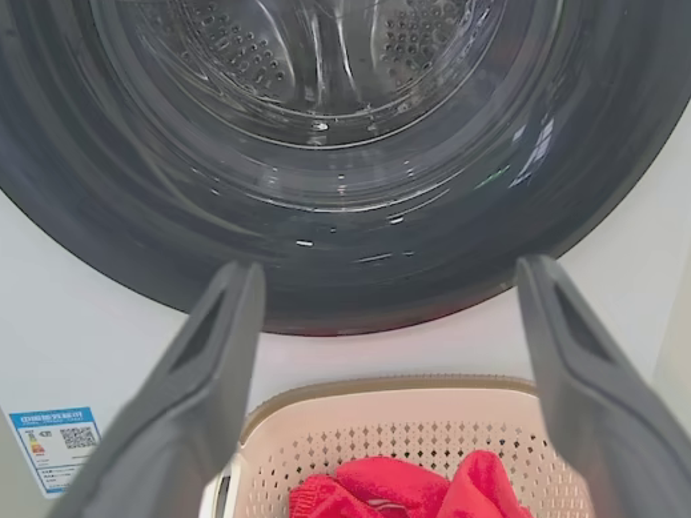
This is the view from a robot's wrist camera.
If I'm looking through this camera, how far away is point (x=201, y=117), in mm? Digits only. 430
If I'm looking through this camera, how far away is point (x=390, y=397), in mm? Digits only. 525
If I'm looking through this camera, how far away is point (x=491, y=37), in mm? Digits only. 417
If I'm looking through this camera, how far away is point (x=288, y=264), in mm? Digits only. 428
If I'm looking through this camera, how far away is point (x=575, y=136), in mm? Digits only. 387
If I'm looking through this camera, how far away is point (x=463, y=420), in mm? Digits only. 529
